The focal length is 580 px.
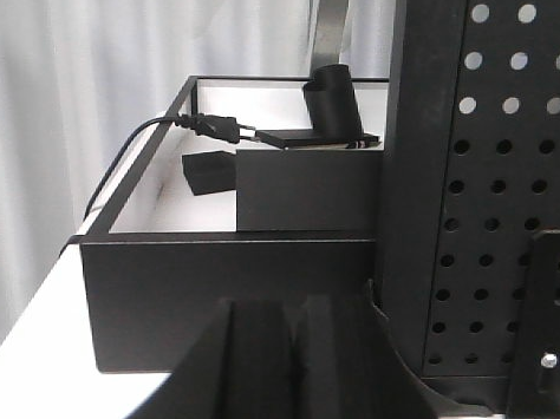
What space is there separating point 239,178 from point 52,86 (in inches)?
31.40

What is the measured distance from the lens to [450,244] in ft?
0.759

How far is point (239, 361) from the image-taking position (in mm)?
90

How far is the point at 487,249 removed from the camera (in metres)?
0.233

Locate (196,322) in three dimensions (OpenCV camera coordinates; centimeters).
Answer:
(-3.9, 5.4, 28.0)

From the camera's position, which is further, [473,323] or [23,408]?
[23,408]

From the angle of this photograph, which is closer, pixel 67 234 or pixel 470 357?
pixel 470 357

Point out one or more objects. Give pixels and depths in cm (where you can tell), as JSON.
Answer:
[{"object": "white curtain", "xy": [70, 51], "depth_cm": 91.8}, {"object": "black box", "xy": [307, 190], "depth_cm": 27.6}, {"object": "black tray", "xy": [225, 280], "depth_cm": 27.2}, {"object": "black cable", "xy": [183, 125]}]

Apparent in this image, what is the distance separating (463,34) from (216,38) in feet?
2.605

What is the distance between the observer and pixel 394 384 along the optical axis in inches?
3.25

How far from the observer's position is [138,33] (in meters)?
0.943

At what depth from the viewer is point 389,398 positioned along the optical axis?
79mm

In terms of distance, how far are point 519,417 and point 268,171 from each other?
15.6cm

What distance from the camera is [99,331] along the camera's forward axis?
0.280 meters

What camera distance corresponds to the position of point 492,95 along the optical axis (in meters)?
0.210

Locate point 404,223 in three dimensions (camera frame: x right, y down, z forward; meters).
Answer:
(0.049, 0.006, 0.230)

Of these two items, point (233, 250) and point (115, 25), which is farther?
point (115, 25)
